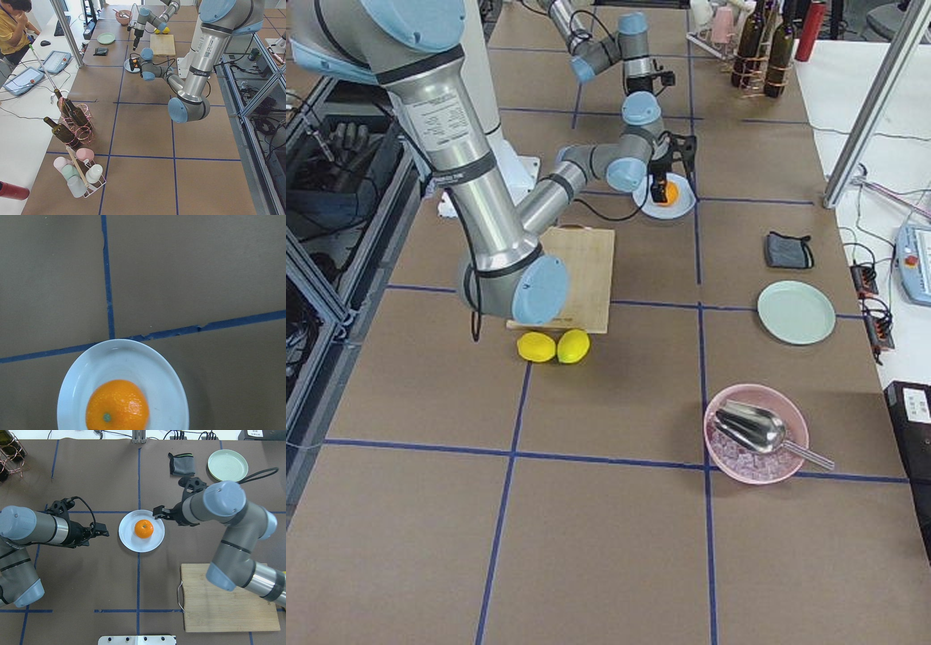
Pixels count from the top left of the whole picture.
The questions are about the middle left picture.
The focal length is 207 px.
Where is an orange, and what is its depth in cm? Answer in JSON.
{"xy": [117, 405], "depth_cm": 24.2}
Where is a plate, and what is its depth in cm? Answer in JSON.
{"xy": [147, 363], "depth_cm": 27.8}
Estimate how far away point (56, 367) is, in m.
0.337
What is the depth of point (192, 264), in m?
0.291
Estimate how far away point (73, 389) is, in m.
0.309
